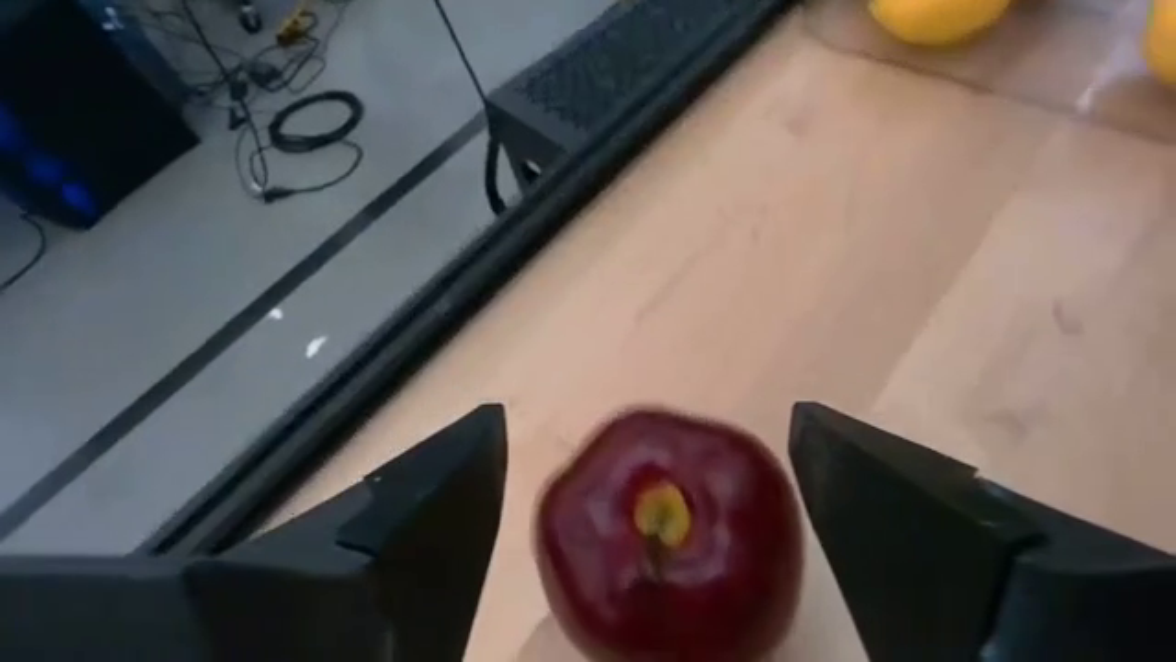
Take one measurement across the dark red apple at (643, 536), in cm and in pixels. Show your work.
Real span ~ 6.3 cm
Endpoints: (535, 536), (800, 536)
Span in the image = 800 - 535 = 265 px
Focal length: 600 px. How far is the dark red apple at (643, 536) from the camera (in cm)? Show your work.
Depth = focal length * real span / span in the image = 600 * 6.3 / 265 = 14.3 cm
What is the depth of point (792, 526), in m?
0.141
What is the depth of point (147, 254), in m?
1.659
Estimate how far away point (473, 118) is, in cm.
172.5
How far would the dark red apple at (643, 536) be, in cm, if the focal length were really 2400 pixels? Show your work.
Depth = focal length * real span / span in the image = 2400 * 6.3 / 265 = 57.1 cm
